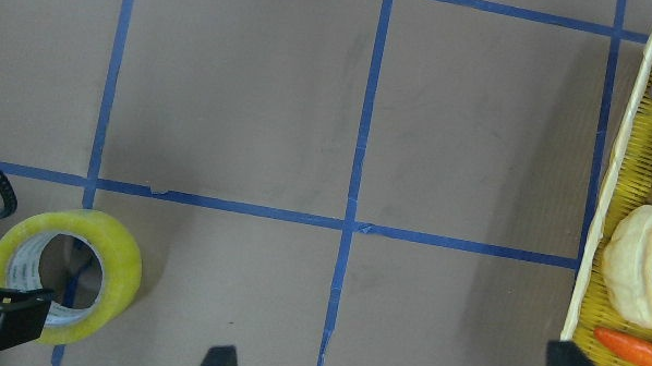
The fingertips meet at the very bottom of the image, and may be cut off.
- the tape seen at (69, 325) sideways distance from gripper: left by 25.2 centimetres
- gripper approach distance the tape seen at (69, 325): 25.5 centimetres
